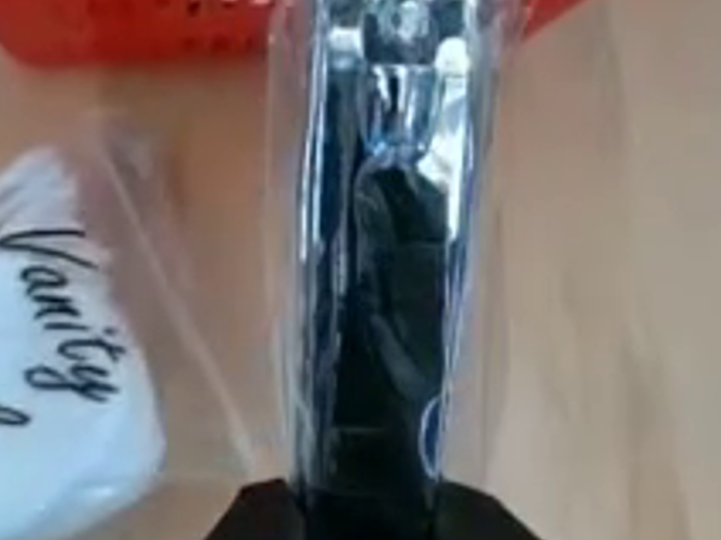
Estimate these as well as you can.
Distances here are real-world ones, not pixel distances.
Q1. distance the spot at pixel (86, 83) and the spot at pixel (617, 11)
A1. 5 in.

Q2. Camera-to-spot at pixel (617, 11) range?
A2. 12 in.

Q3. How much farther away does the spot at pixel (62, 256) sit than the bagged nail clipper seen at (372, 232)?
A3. 6 in.

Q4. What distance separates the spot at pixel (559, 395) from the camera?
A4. 10 in.

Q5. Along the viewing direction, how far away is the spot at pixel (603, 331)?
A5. 11 in.

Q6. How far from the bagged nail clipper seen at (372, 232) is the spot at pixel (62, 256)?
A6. 6 in.

